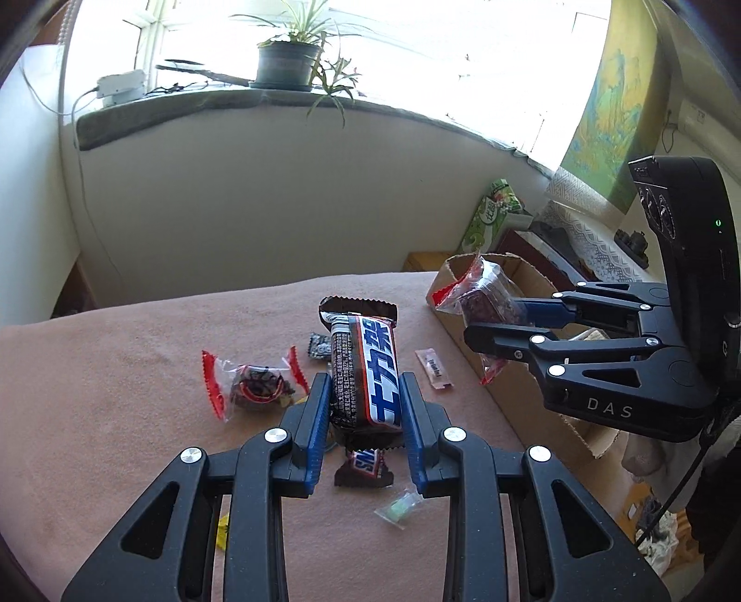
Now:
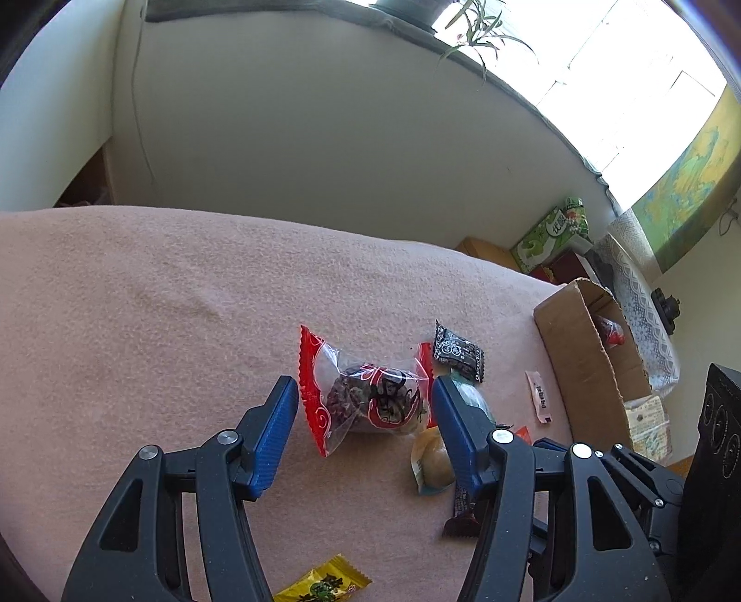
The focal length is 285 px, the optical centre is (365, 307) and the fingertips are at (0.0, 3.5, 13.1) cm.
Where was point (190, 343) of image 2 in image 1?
[156, 379]
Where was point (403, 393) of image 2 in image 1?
[267, 378]
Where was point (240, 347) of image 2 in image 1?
[183, 375]
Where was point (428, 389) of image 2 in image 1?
[298, 376]
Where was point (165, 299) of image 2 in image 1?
[139, 358]
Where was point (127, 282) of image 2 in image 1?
[117, 353]
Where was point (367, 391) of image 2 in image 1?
[240, 378]
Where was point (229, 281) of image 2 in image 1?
[174, 340]
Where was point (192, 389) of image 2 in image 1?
[159, 403]
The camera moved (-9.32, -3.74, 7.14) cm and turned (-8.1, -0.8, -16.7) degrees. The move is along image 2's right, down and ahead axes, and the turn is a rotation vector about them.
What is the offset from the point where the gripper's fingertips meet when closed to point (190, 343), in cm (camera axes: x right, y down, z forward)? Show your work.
Match in image 1: (156, 379)
Lens distortion: noticeable, but triangulation still works here
Without the rotation = (156, 379) rotated by (8.1, 0.8, 16.7) degrees = (158, 277)
Disparity in y = 277 - 343 = -66 px
Pixels from centre = 277 - 307 = -30 px
Depth = (focal length · move down - pixels from centre · move ahead) / disparity = (285 · (-3.74) - (-30) · 7.14) / (-66) = (-1065.9 - (-214.2)) / (-66) = -851.7 / (-66) = 12.9 cm
Right of the camera ≈ -9.2 cm
Down from the camera ≈ 1.9 cm
From the fingertips = (right, down, depth) - fingertips = (-9.2, 1.9, 12.9) - (0.0, 3.5, 13.1) = (-9.2, -1.6, -0.2) cm
Would the fingertips close on that exact spot? no
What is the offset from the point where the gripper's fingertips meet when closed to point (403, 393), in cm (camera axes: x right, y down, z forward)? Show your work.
Match in image 1: (267, 378)
Lens distortion: too large to triangulate
Depth by eye ≈ 12.6 cm
Right of the camera ≈ 1.7 cm
Down from the camera ≈ 4.0 cm
From the fingertips = (right, down, depth) - fingertips = (1.7, 4.0, 12.6) - (0.0, 3.5, 13.1) = (1.7, 0.5, -0.5) cm
Would the fingertips close on that exact spot? yes
